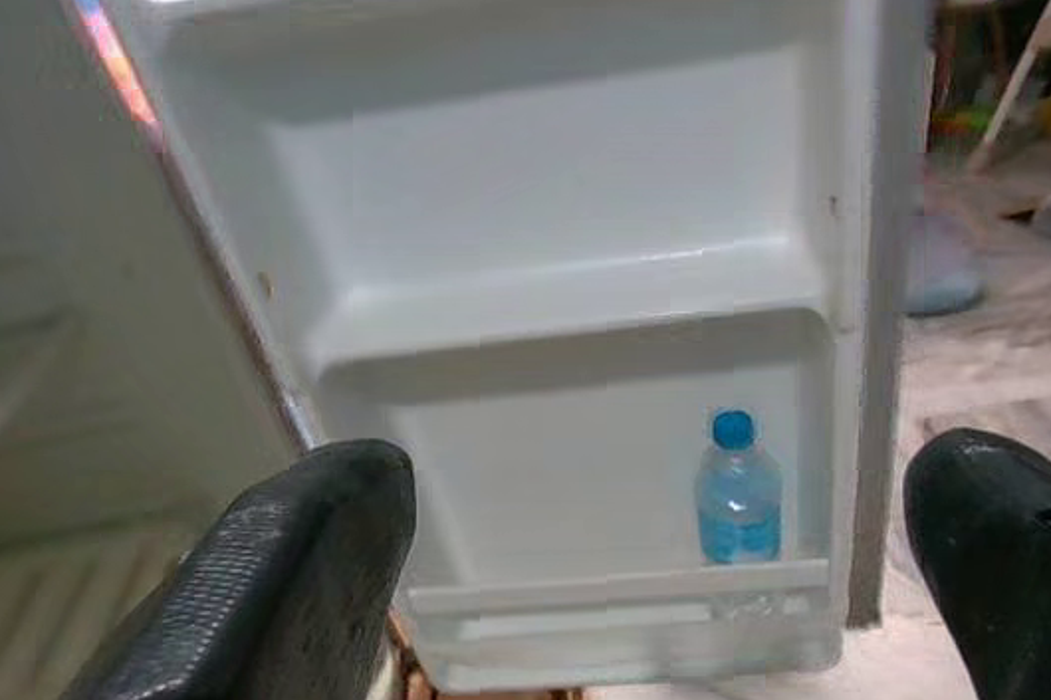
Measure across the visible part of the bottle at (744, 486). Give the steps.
Physical size ~ 6.1 cm
Edges: (695, 486), (782, 486)
Size in the image = 782 - 695 = 87 px
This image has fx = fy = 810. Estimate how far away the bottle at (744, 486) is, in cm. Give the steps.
Depth = focal length * physical size / size in the image = 810 * 6.1 / 87 = 56.8 cm
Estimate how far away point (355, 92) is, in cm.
43.5
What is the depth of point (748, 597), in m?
0.613
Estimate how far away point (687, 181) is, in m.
0.468
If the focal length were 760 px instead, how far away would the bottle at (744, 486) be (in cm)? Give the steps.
Depth = focal length * physical size / size in the image = 760 * 6.1 / 87 = 53.3 cm
